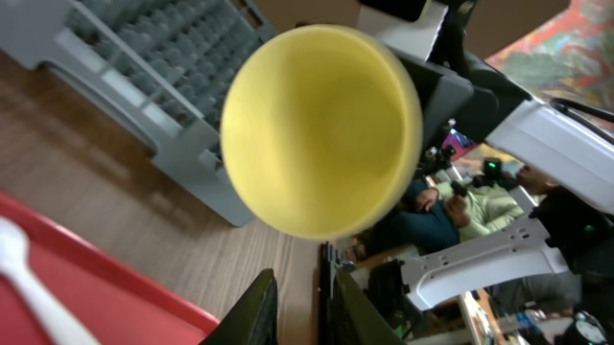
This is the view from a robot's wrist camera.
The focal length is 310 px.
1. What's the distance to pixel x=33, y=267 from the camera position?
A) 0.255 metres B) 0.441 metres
A) 0.255 metres
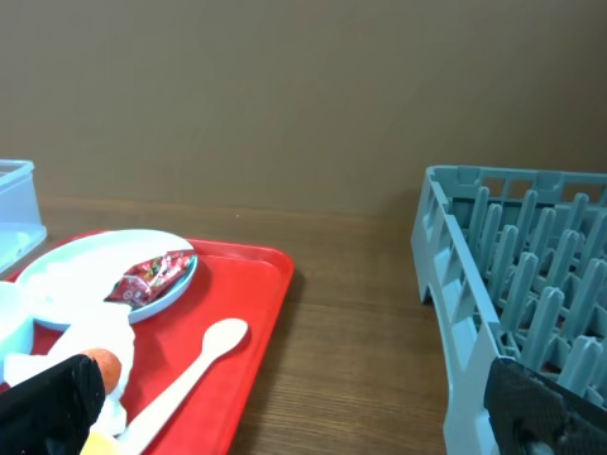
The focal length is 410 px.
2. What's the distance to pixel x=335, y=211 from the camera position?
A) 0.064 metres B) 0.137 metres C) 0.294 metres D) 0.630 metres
D) 0.630 metres
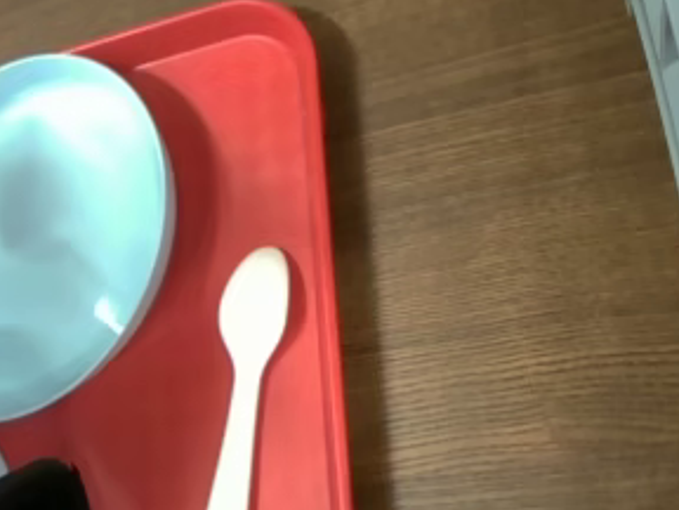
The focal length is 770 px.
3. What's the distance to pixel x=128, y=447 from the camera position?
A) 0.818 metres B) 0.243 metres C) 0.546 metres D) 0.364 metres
D) 0.364 metres
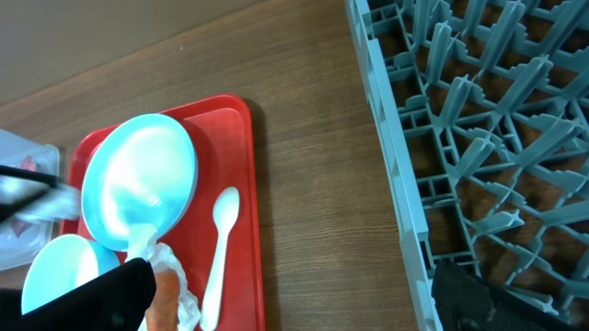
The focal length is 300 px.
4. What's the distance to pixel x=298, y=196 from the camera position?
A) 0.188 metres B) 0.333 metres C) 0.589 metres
B) 0.333 metres
